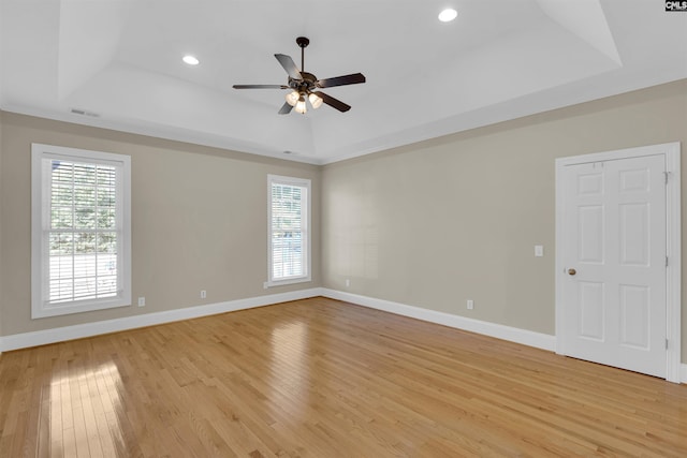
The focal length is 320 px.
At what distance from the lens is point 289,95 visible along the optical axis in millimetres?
3156

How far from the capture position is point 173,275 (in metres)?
5.02

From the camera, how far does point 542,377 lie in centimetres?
308

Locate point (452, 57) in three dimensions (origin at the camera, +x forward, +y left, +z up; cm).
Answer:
(373, -127, 200)

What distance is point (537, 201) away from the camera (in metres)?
3.89

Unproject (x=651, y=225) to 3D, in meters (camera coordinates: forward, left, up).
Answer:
(3.11, -2.99, 0.03)

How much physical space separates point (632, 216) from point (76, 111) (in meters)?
6.37

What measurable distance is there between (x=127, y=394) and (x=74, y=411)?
0.35m

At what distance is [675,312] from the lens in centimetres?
299

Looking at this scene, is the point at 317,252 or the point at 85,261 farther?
the point at 317,252

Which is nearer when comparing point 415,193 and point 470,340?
point 470,340

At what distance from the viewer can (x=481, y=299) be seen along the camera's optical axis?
14.4ft

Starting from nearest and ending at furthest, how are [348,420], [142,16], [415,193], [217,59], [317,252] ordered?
[348,420] → [142,16] → [217,59] → [415,193] → [317,252]

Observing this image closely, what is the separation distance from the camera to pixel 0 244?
3740 mm

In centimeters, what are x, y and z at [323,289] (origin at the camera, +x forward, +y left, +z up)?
(691, 43, -130)

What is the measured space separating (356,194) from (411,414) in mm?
4273

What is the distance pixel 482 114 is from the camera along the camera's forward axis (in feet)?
13.5

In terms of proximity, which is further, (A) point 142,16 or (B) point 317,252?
(B) point 317,252

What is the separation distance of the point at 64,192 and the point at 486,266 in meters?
5.66

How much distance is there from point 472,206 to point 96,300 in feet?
17.5

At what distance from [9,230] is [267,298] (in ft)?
12.0

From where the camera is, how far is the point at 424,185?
200 inches

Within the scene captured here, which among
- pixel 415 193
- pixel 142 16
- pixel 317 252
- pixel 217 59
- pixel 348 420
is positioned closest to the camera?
pixel 348 420
